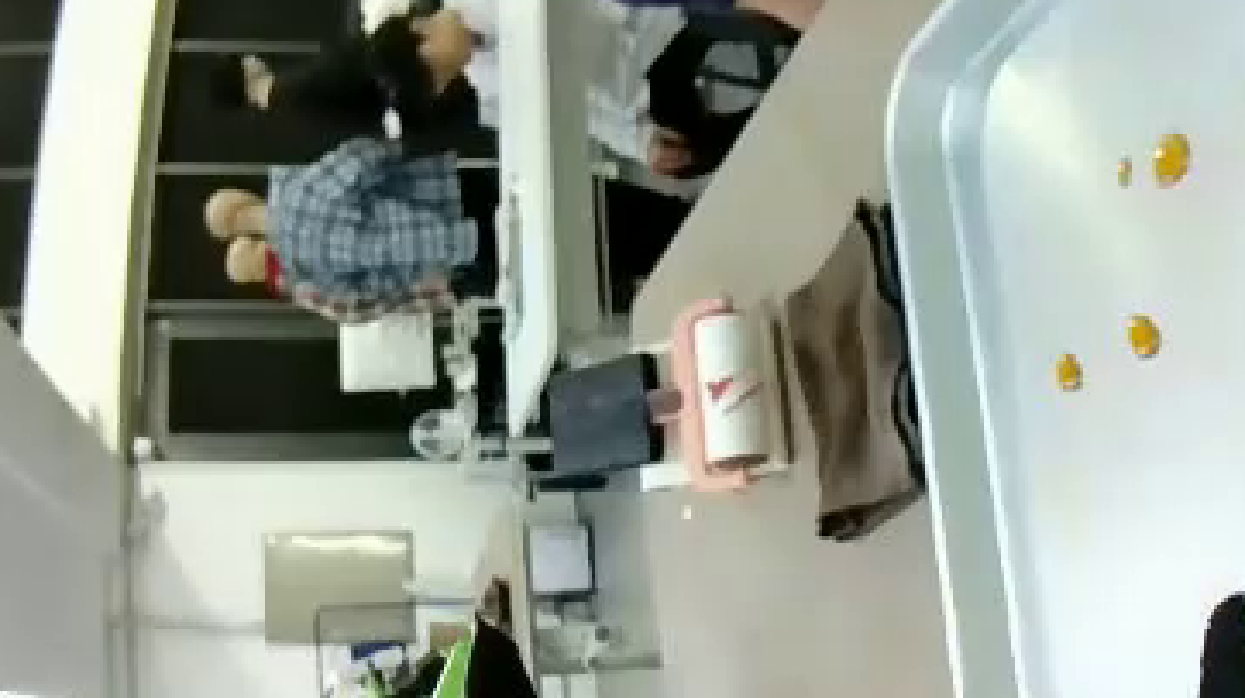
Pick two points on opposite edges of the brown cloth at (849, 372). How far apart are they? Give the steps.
Actual size ≈ 16.7 cm
Edge pixels: (833, 250), (871, 526)
Size in pixels = √((871 − 833)² + (526 − 250)²) = 279 px
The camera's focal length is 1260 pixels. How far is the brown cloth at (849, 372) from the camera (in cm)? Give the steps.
Depth = focal length × actual size / size in pixels = 1260 × 16.7 / 279 = 75.4 cm
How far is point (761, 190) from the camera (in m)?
0.921
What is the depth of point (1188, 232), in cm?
44.8
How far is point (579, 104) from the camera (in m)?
2.188
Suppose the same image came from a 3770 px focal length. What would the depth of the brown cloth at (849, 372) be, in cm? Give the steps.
Depth = focal length × actual size / size in pixels = 3770 × 16.7 / 279 = 225.7 cm
